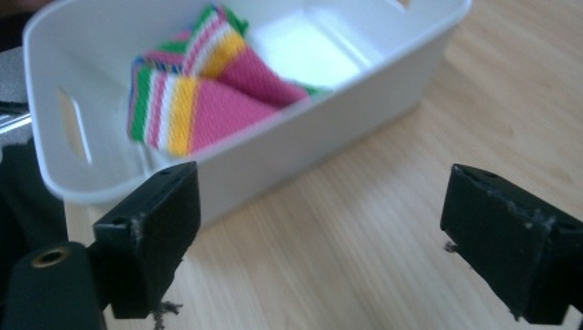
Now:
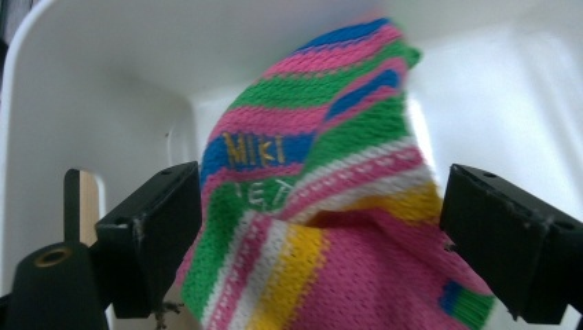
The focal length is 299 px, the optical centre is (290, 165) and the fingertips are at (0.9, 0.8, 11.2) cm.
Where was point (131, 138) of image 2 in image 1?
[94, 101]
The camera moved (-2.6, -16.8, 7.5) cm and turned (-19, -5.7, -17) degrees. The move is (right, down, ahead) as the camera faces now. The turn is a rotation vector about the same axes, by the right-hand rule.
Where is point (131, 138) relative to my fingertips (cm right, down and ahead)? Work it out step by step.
Same point in image 1: (94, 101)
Lens distortion: small
With the camera's turn undone = (94, 101) rotated by (19, 5.7, 17) degrees = (150, -67)
Shift in y = -67 - 138 = -205 px
Pixels from centre = -67 - 165 = -232 px
Depth = (focal length * move down - pixels from centre * move ahead) / shift = (299 * (-16.8) - (-232) * 7.5) / (-205) = (-5023.2 - (-1740)) / (-205) = -3283.2 / (-205) = 16.0 cm
Right of the camera = (x - centre x) * depth / focal length = (131 - 290) * 16.0 / 299 = -8.5 cm
Down from the camera = (y - centre y) * depth / focal length = (138 - 165) * 16.0 / 299 = -1.4 cm
Offset = (right, down, depth) - fingertips = (-8.5, -1.4, 16.0) - (0.9, 0.8, 11.2) = (-9.4, -2.2, 4.8) cm
Is that point where the fingertips would close? no
